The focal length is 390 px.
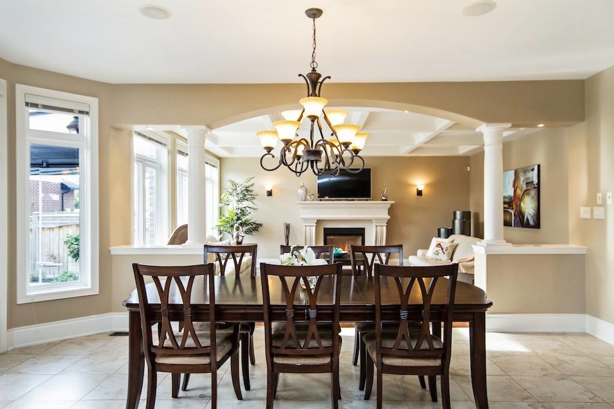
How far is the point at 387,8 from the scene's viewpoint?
2510 millimetres

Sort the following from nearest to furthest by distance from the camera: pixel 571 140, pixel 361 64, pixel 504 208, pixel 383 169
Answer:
pixel 361 64 < pixel 571 140 < pixel 504 208 < pixel 383 169

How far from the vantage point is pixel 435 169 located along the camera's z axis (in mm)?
8383

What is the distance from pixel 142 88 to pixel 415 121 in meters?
3.81

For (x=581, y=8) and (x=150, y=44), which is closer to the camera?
(x=581, y=8)

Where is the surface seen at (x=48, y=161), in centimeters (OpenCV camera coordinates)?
(-246, -41, 367)

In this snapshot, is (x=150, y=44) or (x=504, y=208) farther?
(x=504, y=208)

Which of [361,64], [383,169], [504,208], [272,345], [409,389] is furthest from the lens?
[383,169]

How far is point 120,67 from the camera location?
3561mm

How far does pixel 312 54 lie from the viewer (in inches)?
127

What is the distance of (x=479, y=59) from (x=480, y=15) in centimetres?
83

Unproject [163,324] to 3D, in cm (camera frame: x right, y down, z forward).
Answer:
(-80, 67, 215)

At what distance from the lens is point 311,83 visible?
2.68m

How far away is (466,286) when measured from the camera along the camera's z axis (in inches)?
104

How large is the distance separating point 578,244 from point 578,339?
3.14ft

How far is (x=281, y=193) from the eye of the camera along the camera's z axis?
8547 millimetres

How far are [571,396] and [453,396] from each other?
81cm

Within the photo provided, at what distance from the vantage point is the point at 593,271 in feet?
12.6

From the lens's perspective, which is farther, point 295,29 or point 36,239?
point 36,239

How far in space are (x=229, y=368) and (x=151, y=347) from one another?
3.34 ft

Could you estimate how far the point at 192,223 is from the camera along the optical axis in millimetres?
4086

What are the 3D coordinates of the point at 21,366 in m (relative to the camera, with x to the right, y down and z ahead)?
(-2.29, 1.30, 3.08)

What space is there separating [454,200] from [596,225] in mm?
4581
